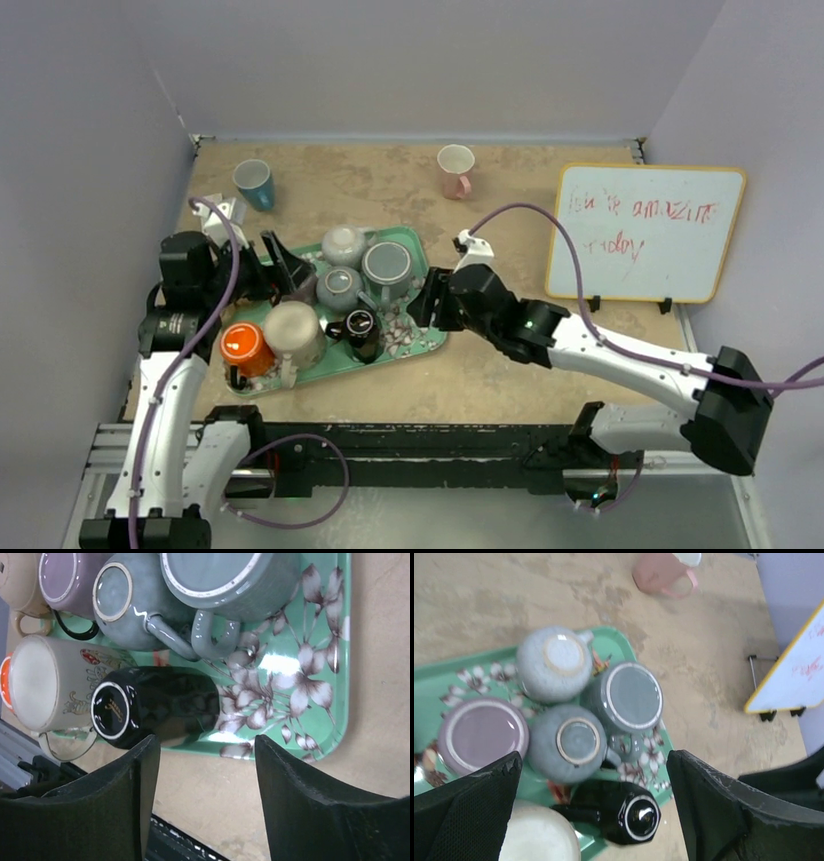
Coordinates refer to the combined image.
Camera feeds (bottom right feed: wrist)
In this image, the wide dark grey mug at column 630, row 696 is behind the blue-grey mug at column 570, row 741 by roughly 62 millimeters.
The spot at column 622, row 582 has a depth from the camera of 527 millimeters.
In this image, the depth of the speckled pale mug at column 553, row 662 is roughly 318 millimeters.
In the depth comparison of the spot at column 686, row 745 and the lilac mug at column 483, row 736, the closer one is the lilac mug at column 483, row 736.
The spot at column 665, row 806 has a depth from the camera of 471 millimeters.
The spot at column 493, row 776 appears at a camera distance of 112 millimeters.
Of the spot at column 662, row 674 and the spot at column 569, row 690, the lower depth value goes to the spot at column 569, row 690.
The distance between the lens and the spot at column 555, row 768 is 301 millimeters.
